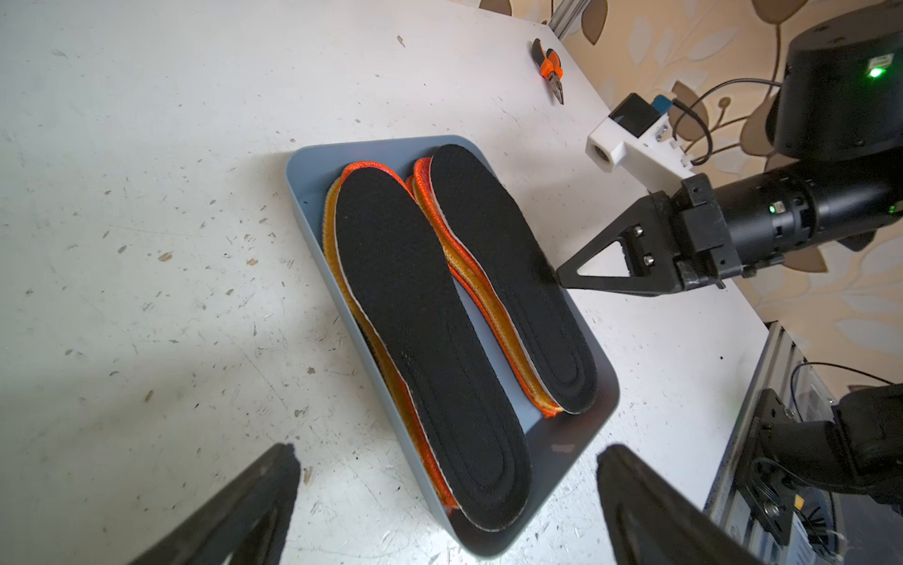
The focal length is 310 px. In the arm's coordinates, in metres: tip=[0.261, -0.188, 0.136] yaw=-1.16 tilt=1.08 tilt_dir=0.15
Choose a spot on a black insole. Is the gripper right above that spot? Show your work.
Black insole: at (390, 250)
Where the gripper would land: (360, 472)
Error right in the picture ≈ -0.006 m, after correcting for the viewing angle (in raw pixels, the point is right of the landing spot)
Error up in the picture ≈ 0.126 m
Picture right, in the arm's axes = (cos(yaw), sin(yaw)) = (cos(-1.16), sin(-1.16)) = (0.399, -0.917)
Picture up, in the arm's axes = (-sin(yaw), cos(yaw)) = (0.917, 0.399)
Move = error right × picture right + error up × picture up = -0.006 × (0.399, -0.917) + 0.126 × (0.917, 0.399) = (0.113, 0.056) m
Target = tip + move = (0.261, -0.188) + (0.113, 0.056) = (0.374, -0.132) m
Length of the move = √(0.113² + 0.056²) = 0.126 m
Lined up (within 0.02 m)? 0.126 ≥ 0.02, so no
